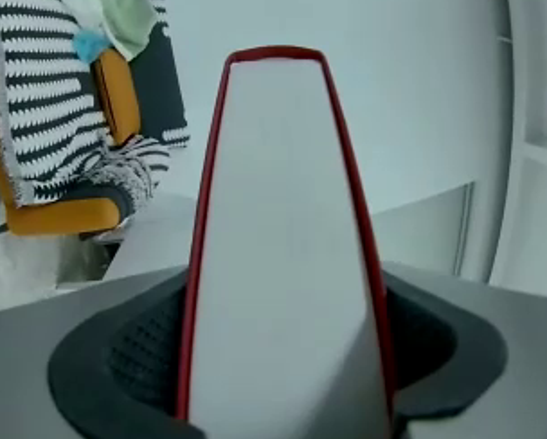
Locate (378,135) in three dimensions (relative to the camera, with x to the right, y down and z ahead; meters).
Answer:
(0.582, -0.439, 1.382)

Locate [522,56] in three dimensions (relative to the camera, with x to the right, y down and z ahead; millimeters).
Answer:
(1548, -878, 1095)

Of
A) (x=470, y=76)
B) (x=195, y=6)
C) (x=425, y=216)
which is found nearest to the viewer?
(x=195, y=6)

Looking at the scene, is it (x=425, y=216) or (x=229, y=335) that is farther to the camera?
(x=425, y=216)

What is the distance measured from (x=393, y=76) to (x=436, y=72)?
30.2 centimetres

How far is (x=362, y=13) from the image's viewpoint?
41.29 inches

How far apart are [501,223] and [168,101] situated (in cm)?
253.4

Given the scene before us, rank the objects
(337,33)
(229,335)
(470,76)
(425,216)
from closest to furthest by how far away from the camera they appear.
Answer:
(229,335) → (337,33) → (470,76) → (425,216)

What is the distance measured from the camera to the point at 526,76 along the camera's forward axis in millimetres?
1146

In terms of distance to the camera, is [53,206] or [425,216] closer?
[53,206]

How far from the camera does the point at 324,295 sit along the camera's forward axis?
0.098 m

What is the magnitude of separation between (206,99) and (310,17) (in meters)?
0.649

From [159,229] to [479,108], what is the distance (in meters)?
2.050

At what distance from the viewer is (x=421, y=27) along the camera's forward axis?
111.2 cm

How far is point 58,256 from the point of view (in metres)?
1.089

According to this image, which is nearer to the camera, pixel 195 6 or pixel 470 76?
pixel 195 6

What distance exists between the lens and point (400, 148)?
56.65 inches

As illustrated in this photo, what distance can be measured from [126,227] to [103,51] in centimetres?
92.7

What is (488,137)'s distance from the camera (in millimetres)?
1507

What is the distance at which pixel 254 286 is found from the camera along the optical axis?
102 mm

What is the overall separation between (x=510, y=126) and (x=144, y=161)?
2.270 m

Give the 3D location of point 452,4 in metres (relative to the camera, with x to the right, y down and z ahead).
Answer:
(1.055, -1.161, 1.055)

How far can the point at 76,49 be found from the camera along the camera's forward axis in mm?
659
